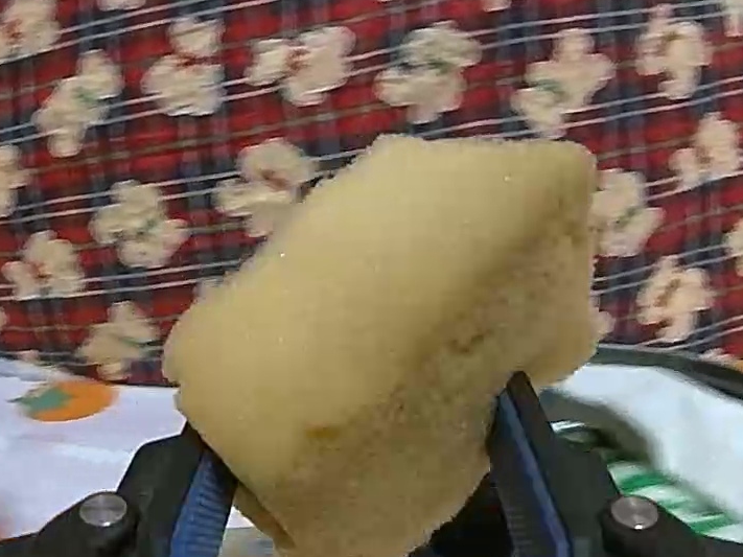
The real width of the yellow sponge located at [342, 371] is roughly 4.8cm.
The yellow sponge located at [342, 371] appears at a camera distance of 8.9cm.
